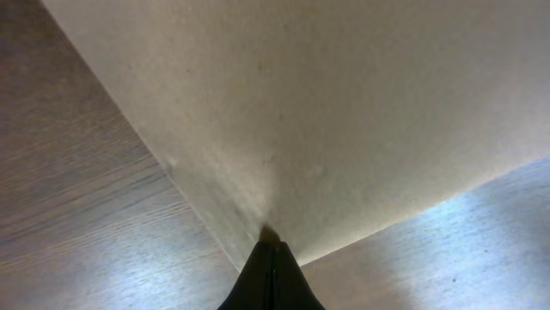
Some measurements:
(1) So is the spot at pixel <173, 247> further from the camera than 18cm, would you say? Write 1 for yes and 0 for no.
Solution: 1
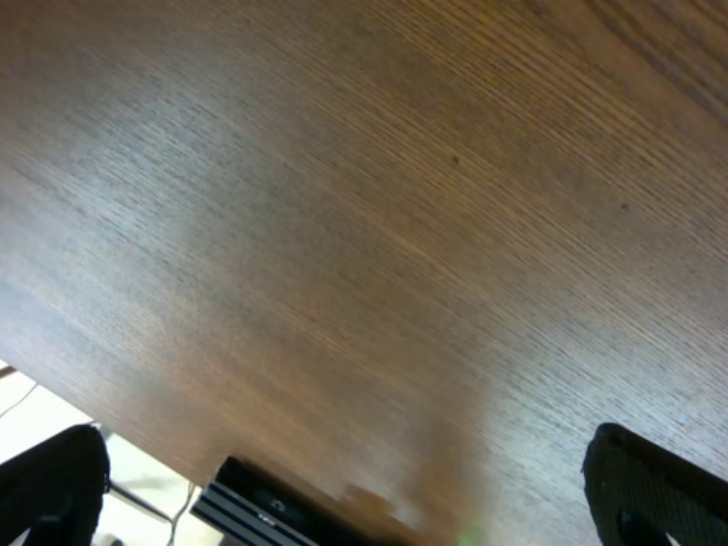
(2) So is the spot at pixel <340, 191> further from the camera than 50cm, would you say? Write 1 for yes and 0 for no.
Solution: 0
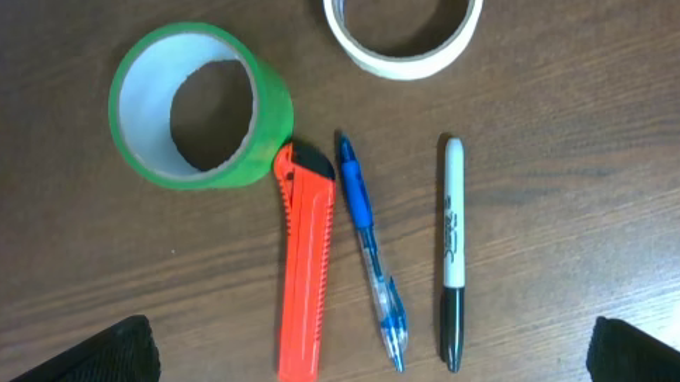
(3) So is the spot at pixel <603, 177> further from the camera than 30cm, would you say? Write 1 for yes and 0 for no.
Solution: 0
